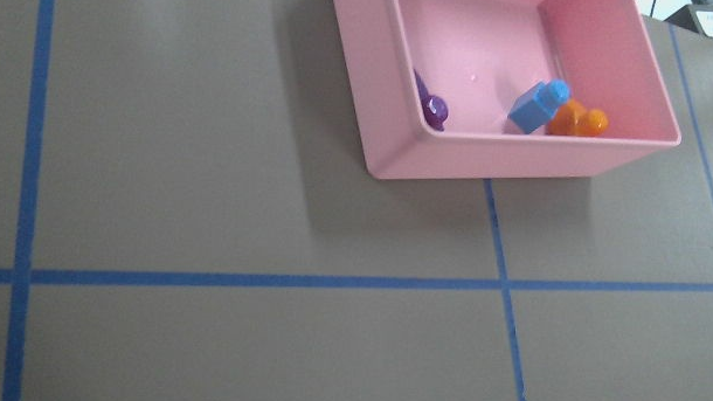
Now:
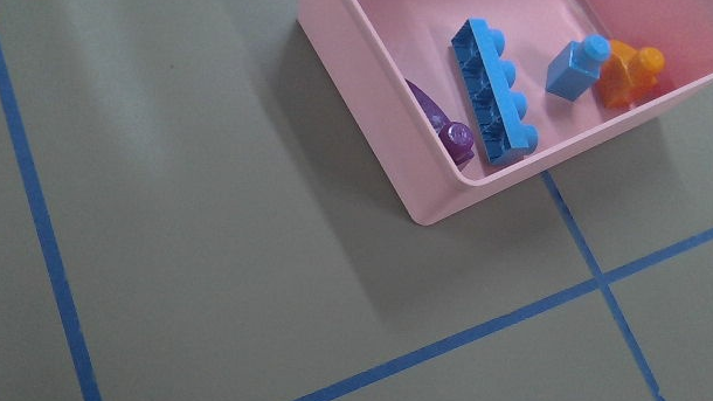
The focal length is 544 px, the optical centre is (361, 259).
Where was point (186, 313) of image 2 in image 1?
[141, 162]
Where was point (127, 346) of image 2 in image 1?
[77, 167]
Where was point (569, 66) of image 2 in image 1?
[533, 99]
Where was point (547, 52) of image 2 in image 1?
[519, 87]
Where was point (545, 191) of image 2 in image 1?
[482, 195]
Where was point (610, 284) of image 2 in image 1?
[511, 290]
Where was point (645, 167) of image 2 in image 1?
[569, 212]
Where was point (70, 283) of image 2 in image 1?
[45, 93]
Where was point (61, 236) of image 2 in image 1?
[52, 51]
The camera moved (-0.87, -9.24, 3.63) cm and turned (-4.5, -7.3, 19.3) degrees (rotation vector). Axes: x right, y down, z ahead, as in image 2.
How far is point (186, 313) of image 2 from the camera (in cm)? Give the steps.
Match in image 1: (141, 162)
Lens distortion: small
With the camera's turn undone = (141, 162) rotated by (4.5, 7.3, -19.3) degrees = (189, 188)
Shift in y = 188 - 313 = -125 px
Pixels from centre = 188 - 259 = -71 px
Depth = (focal length · move down - pixels from centre · move ahead) / shift = (544 · (-9.24) - (-71) · 3.63) / (-125) = (-5026.56 - (-257.73)) / (-125) = -4768.83 / (-125) = 38.2 cm
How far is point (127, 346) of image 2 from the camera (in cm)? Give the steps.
Match in image 1: (77, 167)
Lens distortion: small
With the camera's turn undone = (77, 167) rotated by (4.5, 7.3, -19.3) degrees = (137, 214)
Shift in y = 214 - 346 = -132 px
Pixels from centre = 214 - 259 = -45 px
Depth = (focal length · move down - pixels from centre · move ahead) / shift = (544 · (-9.24) - (-45) · 3.63) / (-132) = (-5026.56 - (-163.35)) / (-132) = -4863.21 / (-132) = 36.8 cm
